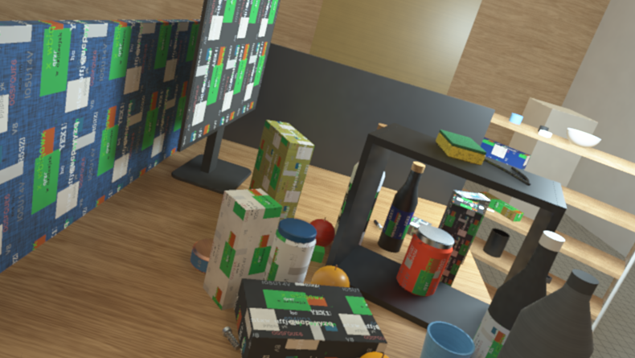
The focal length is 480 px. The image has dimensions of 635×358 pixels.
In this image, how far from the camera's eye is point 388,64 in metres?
2.423

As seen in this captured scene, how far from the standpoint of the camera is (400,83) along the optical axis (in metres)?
1.537

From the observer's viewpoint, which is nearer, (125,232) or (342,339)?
(342,339)

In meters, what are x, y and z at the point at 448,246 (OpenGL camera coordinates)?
(0.265, -0.137, -0.966)

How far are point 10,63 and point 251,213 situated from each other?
0.386 m

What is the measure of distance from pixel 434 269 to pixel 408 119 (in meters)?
0.709

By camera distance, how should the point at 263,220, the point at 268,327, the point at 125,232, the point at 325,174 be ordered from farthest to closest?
the point at 325,174, the point at 125,232, the point at 263,220, the point at 268,327

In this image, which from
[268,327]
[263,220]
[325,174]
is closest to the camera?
[268,327]

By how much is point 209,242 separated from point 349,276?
297mm

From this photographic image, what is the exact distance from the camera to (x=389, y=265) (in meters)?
1.097

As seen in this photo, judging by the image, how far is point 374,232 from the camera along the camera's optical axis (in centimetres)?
127.8

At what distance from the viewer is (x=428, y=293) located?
998 millimetres

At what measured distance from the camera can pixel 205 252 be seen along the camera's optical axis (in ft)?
2.941

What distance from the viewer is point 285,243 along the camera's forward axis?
0.852 m

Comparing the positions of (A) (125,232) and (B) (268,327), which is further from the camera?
(A) (125,232)

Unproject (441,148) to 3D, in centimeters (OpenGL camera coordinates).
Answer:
(24.4, 6.0, -93.9)

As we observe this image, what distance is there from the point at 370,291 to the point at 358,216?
159mm

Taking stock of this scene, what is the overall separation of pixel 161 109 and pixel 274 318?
704 mm

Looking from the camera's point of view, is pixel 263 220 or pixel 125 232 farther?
pixel 125 232

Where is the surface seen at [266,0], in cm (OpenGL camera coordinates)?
(-13.9, 48.4, -130.2)

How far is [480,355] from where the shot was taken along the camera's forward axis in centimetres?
74.4

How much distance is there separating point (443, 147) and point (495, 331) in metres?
0.359

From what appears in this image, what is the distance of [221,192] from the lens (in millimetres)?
1234
